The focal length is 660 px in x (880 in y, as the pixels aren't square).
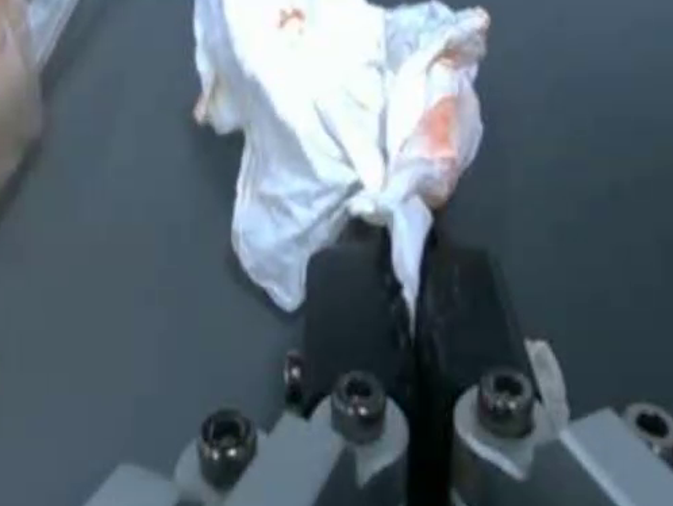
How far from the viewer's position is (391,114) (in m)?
0.126

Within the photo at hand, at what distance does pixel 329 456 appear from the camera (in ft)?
0.259

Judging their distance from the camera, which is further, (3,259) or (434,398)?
(3,259)

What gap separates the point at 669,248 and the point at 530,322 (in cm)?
3.0

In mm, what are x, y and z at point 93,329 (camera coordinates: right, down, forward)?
(-46, 11, 125)

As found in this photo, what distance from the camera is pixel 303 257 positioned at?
0.124 metres

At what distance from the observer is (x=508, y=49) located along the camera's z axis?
0.163 metres

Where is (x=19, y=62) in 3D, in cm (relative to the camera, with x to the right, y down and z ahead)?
(-7.4, -3.3, 15.1)

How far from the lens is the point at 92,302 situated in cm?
12.9

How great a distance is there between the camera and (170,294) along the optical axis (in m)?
0.128

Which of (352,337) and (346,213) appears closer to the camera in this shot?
(352,337)

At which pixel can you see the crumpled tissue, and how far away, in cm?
(342, 96), 12.8 cm

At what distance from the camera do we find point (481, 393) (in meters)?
0.091

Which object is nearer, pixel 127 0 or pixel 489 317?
pixel 489 317

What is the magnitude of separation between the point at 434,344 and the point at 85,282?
0.239ft

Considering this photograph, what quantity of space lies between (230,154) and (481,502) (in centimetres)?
8.6

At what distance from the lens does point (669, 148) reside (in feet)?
0.450

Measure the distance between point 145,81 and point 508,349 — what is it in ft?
0.375
